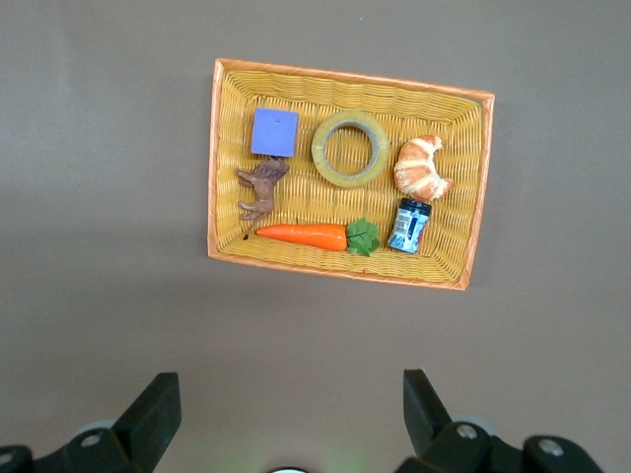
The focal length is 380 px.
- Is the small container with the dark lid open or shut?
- It's shut.
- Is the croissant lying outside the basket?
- No, the croissant is inside the basket.
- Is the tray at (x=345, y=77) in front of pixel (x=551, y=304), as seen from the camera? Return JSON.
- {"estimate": true}
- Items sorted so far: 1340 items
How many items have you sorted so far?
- 1340 items
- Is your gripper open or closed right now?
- It's open.
